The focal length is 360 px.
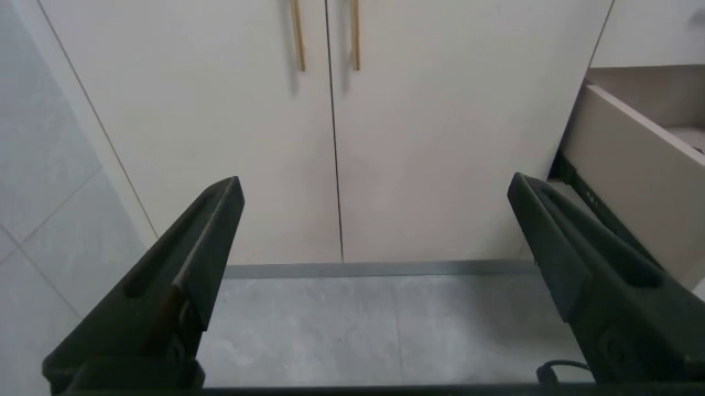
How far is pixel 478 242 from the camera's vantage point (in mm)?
819

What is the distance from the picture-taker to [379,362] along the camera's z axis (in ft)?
2.54

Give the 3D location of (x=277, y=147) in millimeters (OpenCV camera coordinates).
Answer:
(-135, -96, 642)

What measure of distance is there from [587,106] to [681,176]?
20.6 centimetres

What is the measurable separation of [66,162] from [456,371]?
2.733ft

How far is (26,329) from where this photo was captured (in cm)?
48.6

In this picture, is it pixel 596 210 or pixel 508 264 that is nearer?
pixel 596 210

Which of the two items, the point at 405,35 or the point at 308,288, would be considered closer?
the point at 405,35

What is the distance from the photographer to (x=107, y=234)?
66.0 cm

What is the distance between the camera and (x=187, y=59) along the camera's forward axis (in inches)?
21.20

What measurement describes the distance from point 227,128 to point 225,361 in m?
0.52

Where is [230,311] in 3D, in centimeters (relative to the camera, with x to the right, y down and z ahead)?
(-30.2, 27.7, 87.8)

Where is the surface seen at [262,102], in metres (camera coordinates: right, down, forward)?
(-0.148, -0.162, 0.586)

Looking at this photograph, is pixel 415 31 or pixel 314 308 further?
pixel 314 308

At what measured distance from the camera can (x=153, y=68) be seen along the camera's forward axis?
545 millimetres

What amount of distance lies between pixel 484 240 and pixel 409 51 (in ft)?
1.55

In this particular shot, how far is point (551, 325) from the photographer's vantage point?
824mm

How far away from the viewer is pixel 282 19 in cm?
50.7

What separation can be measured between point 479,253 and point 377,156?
379 millimetres

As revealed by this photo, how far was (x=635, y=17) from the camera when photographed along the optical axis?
51.5 cm

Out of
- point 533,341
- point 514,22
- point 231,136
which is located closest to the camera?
point 514,22

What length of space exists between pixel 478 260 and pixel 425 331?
0.21 m

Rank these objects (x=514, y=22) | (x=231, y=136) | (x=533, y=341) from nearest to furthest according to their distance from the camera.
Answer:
(x=514, y=22) → (x=231, y=136) → (x=533, y=341)
